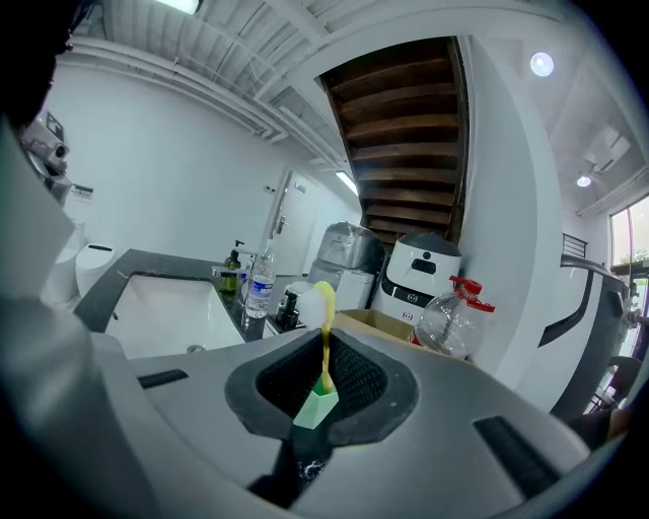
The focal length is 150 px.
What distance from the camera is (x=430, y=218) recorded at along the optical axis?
1.649 m

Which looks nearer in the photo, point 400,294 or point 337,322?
point 337,322

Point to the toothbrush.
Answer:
(330,305)

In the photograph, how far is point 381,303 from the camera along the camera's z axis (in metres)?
1.042

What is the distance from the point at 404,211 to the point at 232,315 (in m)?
2.110

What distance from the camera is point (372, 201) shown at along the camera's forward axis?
204.5 cm

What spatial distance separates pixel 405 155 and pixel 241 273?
68.32 inches

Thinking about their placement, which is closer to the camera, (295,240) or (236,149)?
(236,149)

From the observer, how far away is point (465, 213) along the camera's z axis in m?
1.364

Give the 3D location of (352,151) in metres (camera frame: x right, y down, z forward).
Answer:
(0.315, -1.280, 1.641)

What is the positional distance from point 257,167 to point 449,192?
2.637 m

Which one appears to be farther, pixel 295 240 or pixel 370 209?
pixel 295 240

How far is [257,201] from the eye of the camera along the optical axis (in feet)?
7.393

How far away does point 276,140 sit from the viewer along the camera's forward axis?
6.461 ft

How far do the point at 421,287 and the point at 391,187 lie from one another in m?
1.392

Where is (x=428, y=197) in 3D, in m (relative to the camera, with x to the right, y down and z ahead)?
(1.165, -0.682, 1.504)

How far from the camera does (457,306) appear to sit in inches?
16.88

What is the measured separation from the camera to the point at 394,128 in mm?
1138
